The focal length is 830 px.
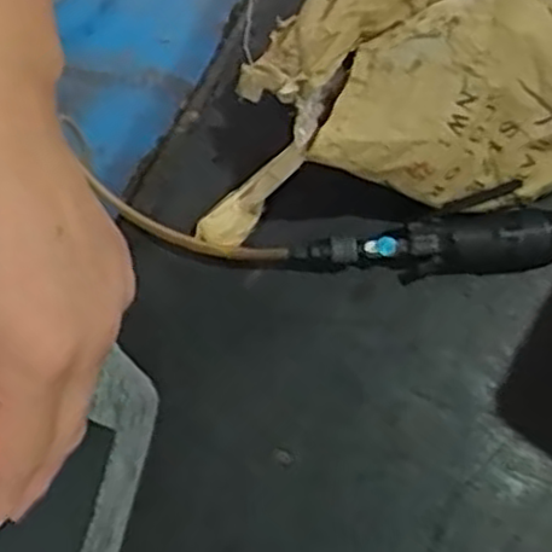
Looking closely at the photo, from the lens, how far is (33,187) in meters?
0.258

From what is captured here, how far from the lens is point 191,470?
2.340ft

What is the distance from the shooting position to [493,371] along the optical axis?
74.0cm

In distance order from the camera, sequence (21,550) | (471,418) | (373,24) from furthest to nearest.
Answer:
(471,418) → (373,24) → (21,550)

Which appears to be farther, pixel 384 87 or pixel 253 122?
pixel 253 122

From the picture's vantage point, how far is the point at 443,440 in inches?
28.80

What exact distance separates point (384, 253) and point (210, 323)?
0.166 metres

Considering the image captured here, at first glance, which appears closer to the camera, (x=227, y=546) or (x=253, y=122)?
(x=227, y=546)

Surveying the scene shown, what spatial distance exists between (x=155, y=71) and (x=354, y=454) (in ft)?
2.402

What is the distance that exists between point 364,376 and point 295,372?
0.060m

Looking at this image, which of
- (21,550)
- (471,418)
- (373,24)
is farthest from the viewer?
(471,418)

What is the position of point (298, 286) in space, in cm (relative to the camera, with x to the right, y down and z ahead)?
(2.0, 0.9, 75.1)

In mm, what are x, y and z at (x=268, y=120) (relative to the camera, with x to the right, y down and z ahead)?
(-7, -147, 774)

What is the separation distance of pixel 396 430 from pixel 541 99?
12.04 inches

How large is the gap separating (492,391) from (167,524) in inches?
11.61

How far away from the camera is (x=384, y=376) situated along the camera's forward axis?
2.432 ft

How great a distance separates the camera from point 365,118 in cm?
67.0

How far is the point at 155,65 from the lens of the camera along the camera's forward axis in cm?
123.7

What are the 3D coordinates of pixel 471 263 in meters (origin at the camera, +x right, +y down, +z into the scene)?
(0.172, -0.012, 0.747)

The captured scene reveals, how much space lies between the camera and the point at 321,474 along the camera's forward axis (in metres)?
0.722

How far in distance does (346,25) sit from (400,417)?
333 mm

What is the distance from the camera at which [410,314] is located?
750mm
